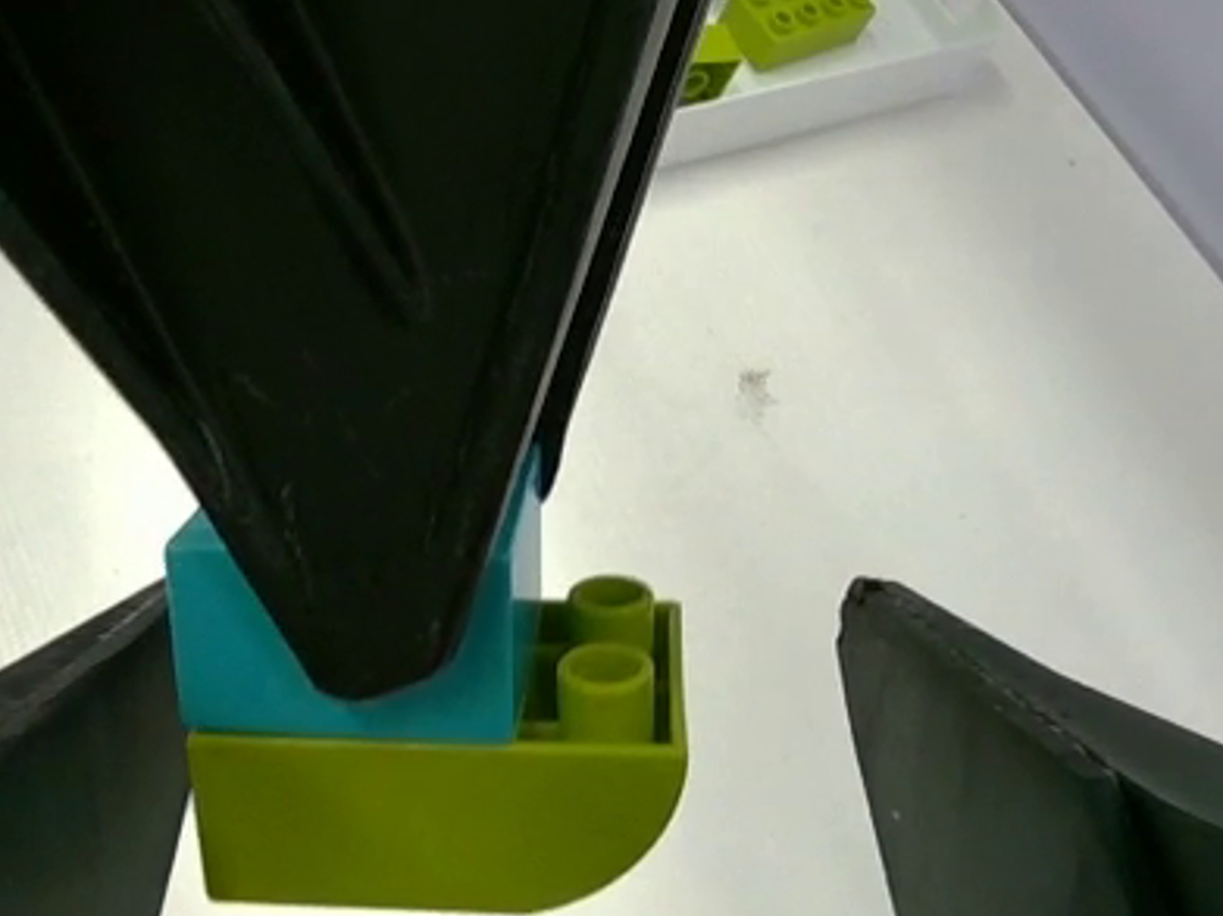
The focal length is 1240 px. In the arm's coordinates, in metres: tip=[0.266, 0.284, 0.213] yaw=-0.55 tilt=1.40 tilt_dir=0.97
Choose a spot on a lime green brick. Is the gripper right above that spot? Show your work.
Lime green brick: pixel (805, 14)
Spot straight below the gripper: (301, 903)
Gap right in the picture ≈ 0.176 m
Gap up in the picture ≈ 0.364 m
Picture right, in the arm's axes = (cos(yaw), sin(yaw)) = (cos(-0.55), sin(-0.55)) = (0.853, -0.523)
Picture up, in the arm's axes = (-sin(yaw), cos(yaw)) = (0.523, 0.853)
Move = gap right × picture right + gap up × picture up = 0.176 × (0.853, -0.523) + 0.364 × (0.523, 0.853) = (0.341, 0.218) m
Target = tip + move = (0.266, 0.284) + (0.341, 0.218) = (0.607, 0.502) m
Distance to move = √(0.341² + 0.218²) = 0.405 m
Lined up (within 0.02 m)? 0.405 ≥ 0.02, so no
